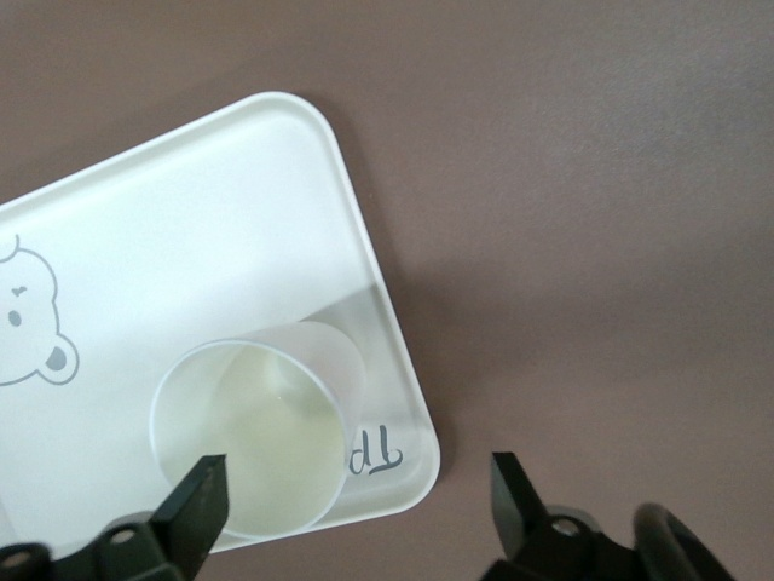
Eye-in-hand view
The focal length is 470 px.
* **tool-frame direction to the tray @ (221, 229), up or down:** up
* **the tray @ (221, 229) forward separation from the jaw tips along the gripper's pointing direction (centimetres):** 9.2
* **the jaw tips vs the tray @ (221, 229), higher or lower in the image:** lower
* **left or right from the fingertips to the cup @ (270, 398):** left
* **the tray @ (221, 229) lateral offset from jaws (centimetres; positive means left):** 7.6
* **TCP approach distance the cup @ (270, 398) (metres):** 0.080
